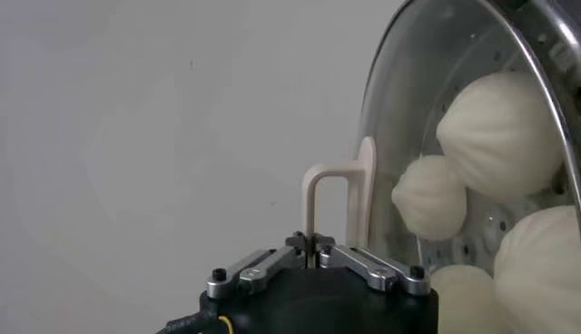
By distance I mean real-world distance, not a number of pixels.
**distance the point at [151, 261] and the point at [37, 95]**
340 millimeters.

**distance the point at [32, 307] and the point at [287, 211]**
521 millimeters.

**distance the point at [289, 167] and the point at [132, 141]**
268 millimeters.

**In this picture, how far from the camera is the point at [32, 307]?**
564 millimeters.

